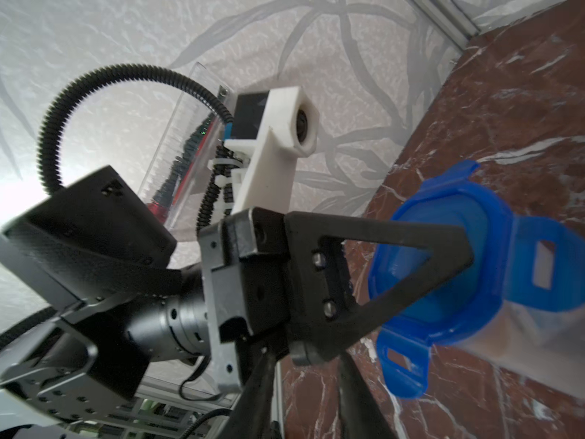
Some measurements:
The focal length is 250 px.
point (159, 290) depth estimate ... 14.2 cm
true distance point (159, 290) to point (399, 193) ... 39.5 cm
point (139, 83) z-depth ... 46.0 cm
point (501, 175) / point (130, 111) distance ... 59.2 cm
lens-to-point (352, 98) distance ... 49.9 cm
